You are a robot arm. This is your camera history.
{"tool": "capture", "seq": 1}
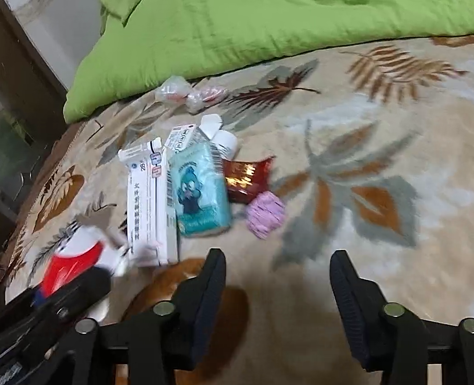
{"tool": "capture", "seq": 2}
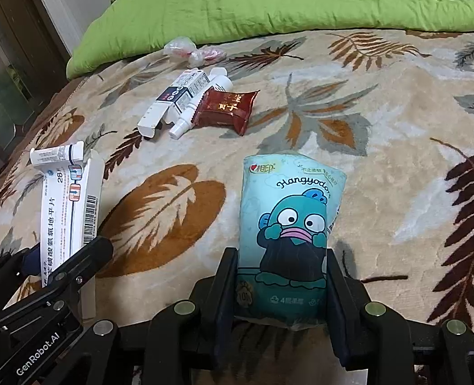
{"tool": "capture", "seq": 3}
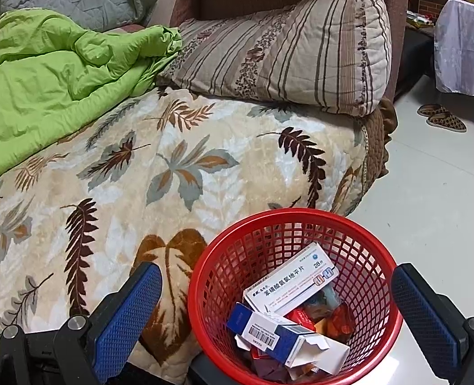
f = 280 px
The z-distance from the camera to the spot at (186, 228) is 13.1 inches.
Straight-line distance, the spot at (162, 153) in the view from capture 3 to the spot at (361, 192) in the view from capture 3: 16.9 inches.
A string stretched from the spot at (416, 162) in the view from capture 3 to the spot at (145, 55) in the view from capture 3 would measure 44.6 inches.
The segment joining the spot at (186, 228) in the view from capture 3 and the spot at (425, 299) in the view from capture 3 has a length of 11.5 inches.
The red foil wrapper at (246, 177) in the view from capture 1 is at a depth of 9.2 inches.
